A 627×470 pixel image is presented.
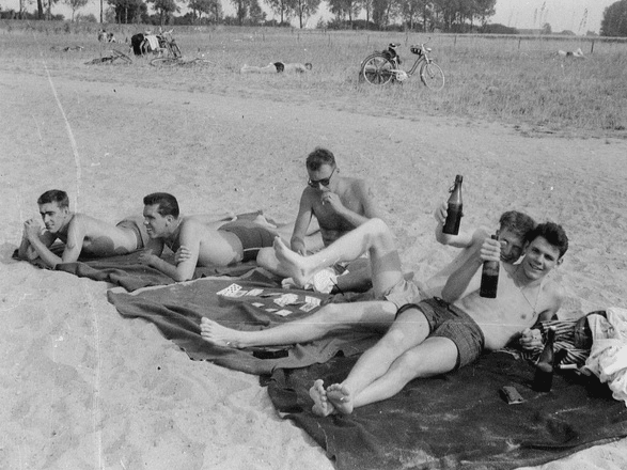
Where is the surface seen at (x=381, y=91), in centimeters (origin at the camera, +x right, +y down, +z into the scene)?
(161, -338, 1550)

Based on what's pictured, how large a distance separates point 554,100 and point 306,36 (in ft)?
100

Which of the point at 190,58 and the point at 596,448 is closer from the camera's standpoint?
the point at 596,448

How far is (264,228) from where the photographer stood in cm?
631

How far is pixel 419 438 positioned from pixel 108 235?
11.7 ft

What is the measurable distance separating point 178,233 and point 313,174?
4.00ft

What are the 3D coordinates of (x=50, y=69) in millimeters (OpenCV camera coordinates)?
(-8050, -5056, 20129)

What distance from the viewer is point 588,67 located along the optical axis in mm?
20798

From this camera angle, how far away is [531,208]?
777 cm

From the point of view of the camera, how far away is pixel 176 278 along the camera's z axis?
17.7ft

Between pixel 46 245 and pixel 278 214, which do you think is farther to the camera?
pixel 278 214

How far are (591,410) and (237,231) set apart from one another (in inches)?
136

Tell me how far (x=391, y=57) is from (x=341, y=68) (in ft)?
12.9

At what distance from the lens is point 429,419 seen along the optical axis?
12.1 ft

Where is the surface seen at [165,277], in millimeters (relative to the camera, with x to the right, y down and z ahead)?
(-1246, 354, 5522)

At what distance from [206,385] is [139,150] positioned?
7225 mm

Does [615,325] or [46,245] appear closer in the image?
[615,325]

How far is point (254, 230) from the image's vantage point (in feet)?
20.4

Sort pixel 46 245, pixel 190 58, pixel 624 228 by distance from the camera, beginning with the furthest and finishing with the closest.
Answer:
pixel 190 58, pixel 624 228, pixel 46 245

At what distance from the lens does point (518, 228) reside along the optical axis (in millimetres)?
4409

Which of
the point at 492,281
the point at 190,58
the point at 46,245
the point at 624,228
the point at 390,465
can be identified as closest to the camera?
the point at 390,465

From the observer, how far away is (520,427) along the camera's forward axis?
3665mm

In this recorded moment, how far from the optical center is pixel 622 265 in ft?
20.4
